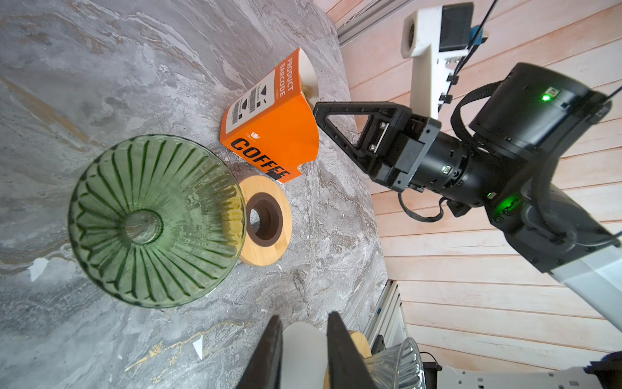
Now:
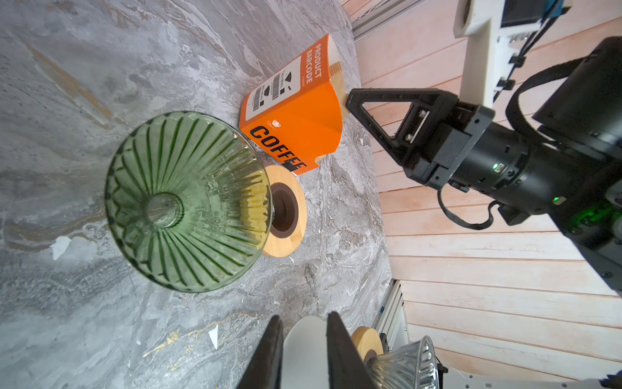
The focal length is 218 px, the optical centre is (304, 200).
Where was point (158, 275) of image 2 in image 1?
[126, 293]
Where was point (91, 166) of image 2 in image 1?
[68, 188]
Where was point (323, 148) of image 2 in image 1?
[303, 157]
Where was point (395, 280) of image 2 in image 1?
[391, 281]
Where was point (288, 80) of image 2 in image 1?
[263, 93]
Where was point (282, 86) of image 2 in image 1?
[258, 100]
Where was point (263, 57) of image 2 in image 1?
[244, 70]
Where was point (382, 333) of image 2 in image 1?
[379, 334]
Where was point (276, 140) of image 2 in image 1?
[257, 151]
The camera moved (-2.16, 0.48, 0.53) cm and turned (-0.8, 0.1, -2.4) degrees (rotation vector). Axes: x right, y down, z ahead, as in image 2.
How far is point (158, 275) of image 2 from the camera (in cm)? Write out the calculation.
In image 1: (126, 293)
Lens distortion: small
Without the rotation = (126, 293) rotated by (0.8, -0.1, 2.4) degrees = (123, 282)
Parallax in x = 123 − 158 = -35 px
Pixels from centre = 123 − 304 = -181 px
Depth = (focal length × move right − pixels from centre × move ahead) ÷ parallax = (218 × (-2.16) − (-181) × 0.53) ÷ (-35) = (-470.88 − (-95.93)) ÷ (-35) = -374.95 ÷ (-35) = 10.7 cm
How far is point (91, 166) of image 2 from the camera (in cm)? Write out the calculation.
In image 1: (68, 188)
Lens distortion: small
Without the rotation = (68, 188) rotated by (0.8, -0.1, 2.4) degrees = (68, 175)
Parallax in x = 68 − 91 = -23 px
Pixels from centre = 68 − 304 = -236 px
Depth = (focal length × move right − pixels from centre × move ahead) ÷ parallax = (218 × (-2.16) − (-236) × 0.53) ÷ (-23) = (-470.88 − (-125.08)) ÷ (-23) = -345.8 ÷ (-23) = 15.0 cm
